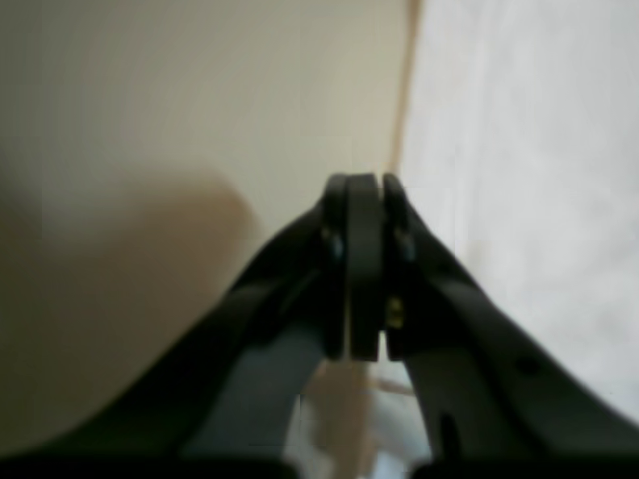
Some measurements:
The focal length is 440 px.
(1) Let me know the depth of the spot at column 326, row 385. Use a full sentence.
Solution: The camera sees the spot at column 326, row 385 at a depth of 0.183 m.
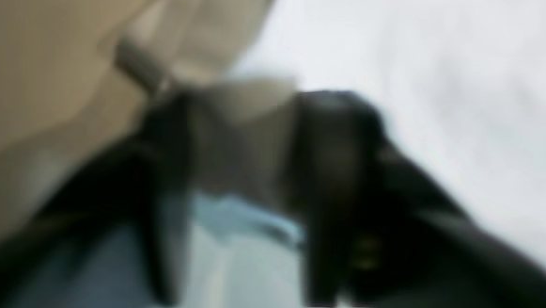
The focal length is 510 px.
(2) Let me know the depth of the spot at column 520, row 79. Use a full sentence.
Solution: The camera sees the spot at column 520, row 79 at a depth of 0.177 m.
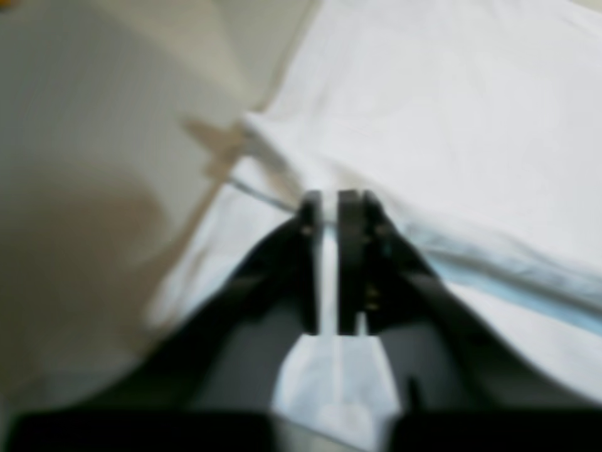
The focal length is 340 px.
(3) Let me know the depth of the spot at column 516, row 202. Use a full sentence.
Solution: The camera sees the spot at column 516, row 202 at a depth of 0.207 m.
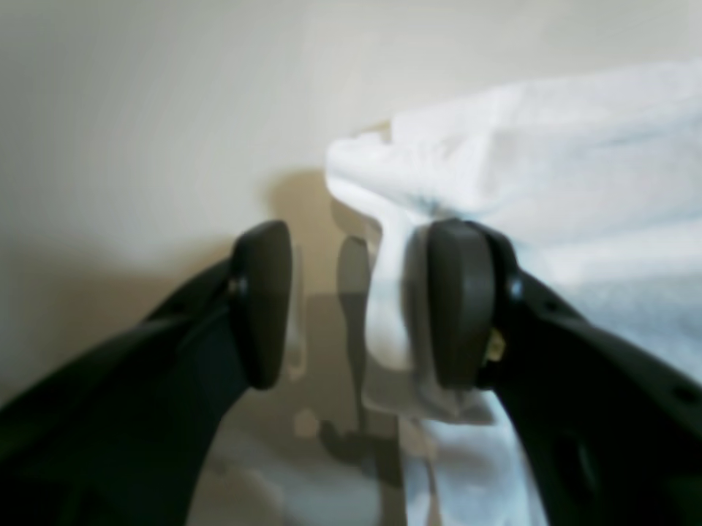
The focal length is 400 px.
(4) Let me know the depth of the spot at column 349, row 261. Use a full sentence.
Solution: The camera sees the spot at column 349, row 261 at a depth of 0.145 m.
